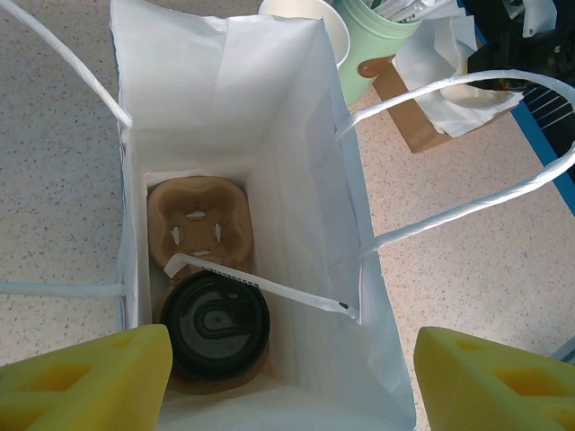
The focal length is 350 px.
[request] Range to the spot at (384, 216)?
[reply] Roughly 492 millimetres
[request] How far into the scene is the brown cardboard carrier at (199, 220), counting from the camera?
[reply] Roughly 398 millimetres
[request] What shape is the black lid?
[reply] The black lid is round.
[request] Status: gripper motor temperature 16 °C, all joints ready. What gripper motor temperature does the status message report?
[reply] The gripper motor temperature is reported as 16 °C.
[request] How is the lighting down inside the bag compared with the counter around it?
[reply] Dimmer and more shadowed.
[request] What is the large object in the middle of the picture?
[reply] It is an open white paper bag with handles.
